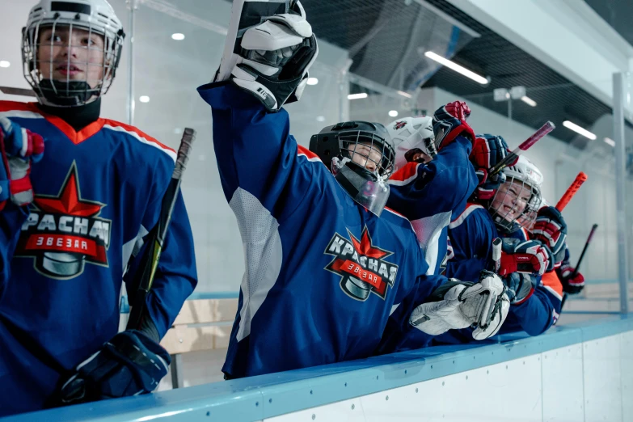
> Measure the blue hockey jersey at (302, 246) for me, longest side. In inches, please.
32.9 in
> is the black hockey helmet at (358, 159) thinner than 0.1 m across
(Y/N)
N
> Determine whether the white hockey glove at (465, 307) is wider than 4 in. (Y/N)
Y
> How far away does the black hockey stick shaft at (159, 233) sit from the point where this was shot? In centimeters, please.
259.3 cm
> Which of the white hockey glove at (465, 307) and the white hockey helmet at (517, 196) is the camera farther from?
the white hockey helmet
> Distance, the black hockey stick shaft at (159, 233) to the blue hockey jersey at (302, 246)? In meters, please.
0.478 m
